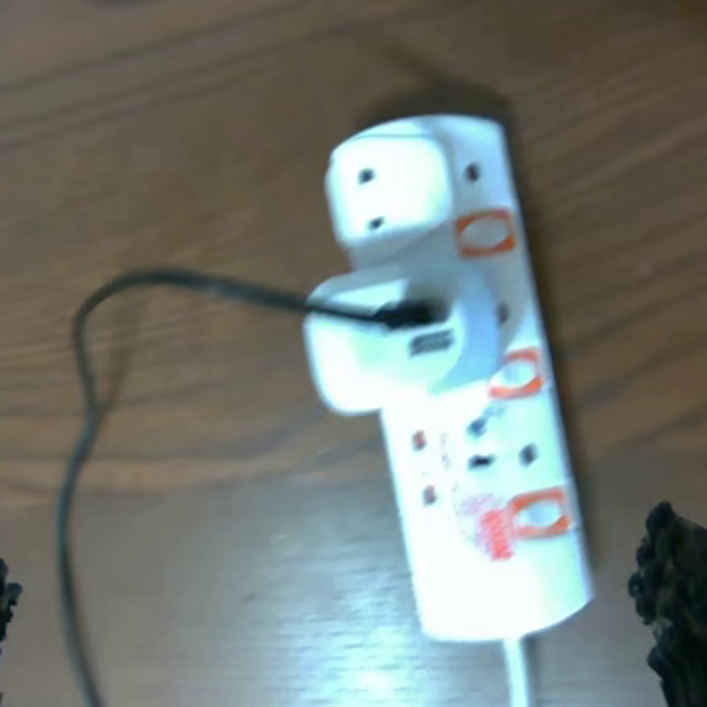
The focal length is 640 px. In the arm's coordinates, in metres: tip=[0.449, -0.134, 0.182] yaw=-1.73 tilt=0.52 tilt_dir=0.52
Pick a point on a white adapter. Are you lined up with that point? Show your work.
White adapter: pixel (450, 376)
Going straight down, the gripper lands at: (440, 430)
Offset right in the image ≈ 0.007 m
Offset up in the image ≈ 0.023 m
Image right, in the arm's axes = (cos(yaw), sin(yaw)) = (cos(-1.73), sin(-1.73)) = (-0.159, -0.987)
Image up, in the arm's axes = (-sin(yaw), cos(yaw)) = (0.987, -0.159)
Move = offset right × image right + offset up × image up = 0.007 × (-0.159, -0.987) + 0.023 × (0.987, -0.159) = (0.022, -0.011) m
Goal = tip + move = (0.449, -0.134) + (0.022, -0.011) = (0.471, -0.145) m
Distance to move = √(0.022² + (-0.011)²) = 0.025 m
Lined up (within 0.02 m)? 0.025 ≥ 0.02, so no
